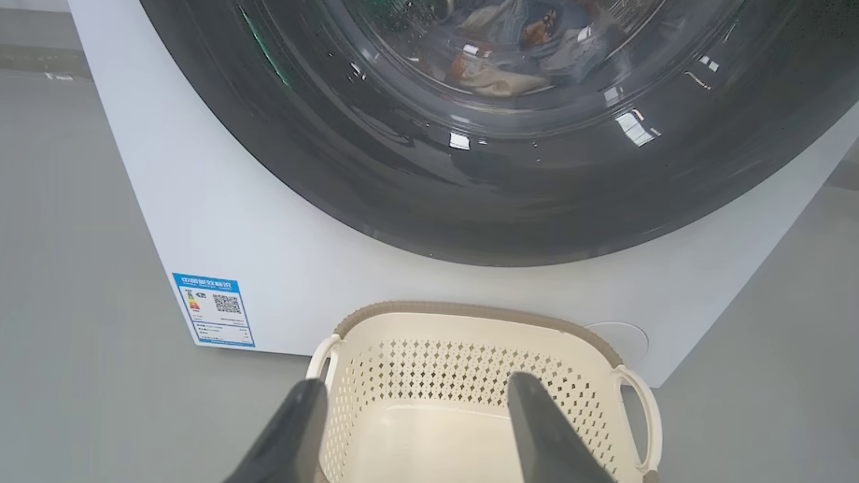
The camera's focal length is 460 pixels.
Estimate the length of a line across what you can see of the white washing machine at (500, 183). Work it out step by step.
True span ≈ 55.8 cm
Edge pixels: (132, 183), (823, 183)
Apparent span = 823 − 132 = 691 px
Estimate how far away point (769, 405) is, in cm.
57.4
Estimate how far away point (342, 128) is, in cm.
31.1
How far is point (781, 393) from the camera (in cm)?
59.0
